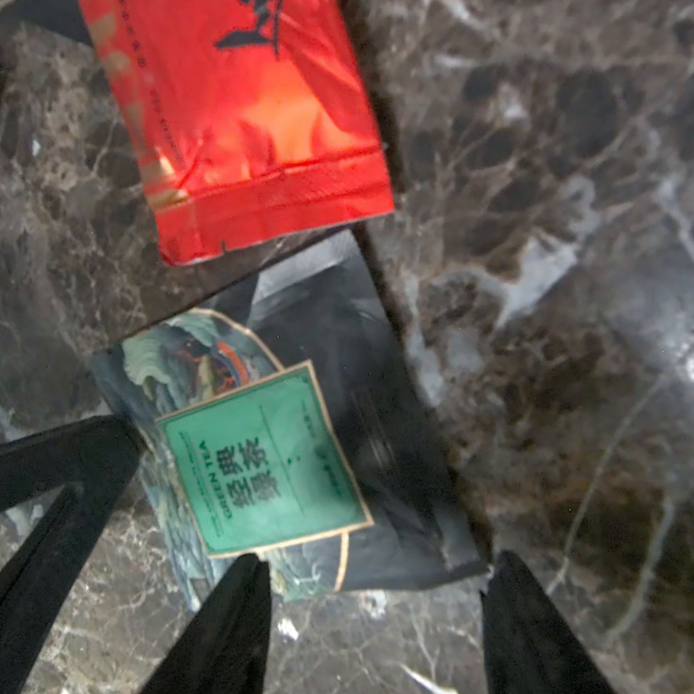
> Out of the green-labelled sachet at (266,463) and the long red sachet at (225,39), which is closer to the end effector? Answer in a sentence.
Weighing the green-labelled sachet at (266,463) against the long red sachet at (225,39), the one closer to the hand is the green-labelled sachet.
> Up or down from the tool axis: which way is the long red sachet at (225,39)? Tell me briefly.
It's up.
